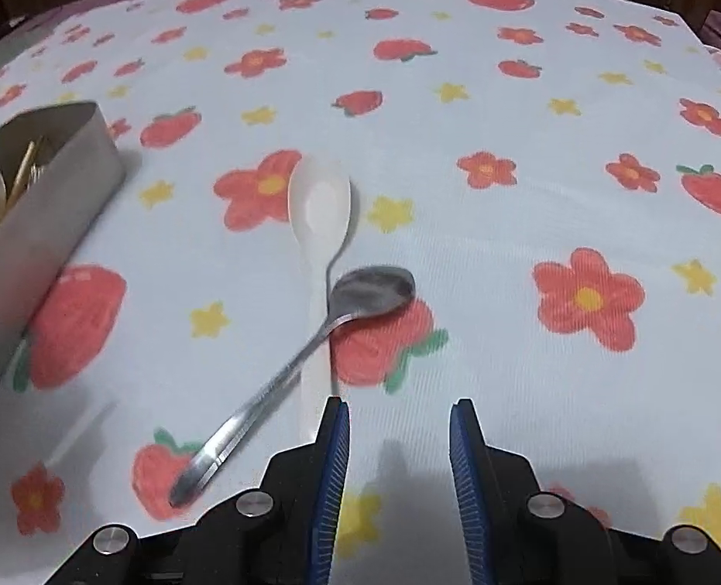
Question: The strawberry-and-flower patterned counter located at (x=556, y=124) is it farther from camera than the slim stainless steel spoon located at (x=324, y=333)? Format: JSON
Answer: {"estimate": true}

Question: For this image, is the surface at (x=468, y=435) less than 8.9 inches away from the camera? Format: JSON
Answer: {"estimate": true}

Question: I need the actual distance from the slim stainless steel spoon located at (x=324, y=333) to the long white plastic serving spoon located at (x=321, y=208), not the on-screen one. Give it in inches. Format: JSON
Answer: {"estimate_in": 2.8}

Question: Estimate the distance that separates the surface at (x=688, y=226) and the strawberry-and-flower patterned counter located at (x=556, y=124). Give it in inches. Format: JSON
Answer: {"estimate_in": 4.5}

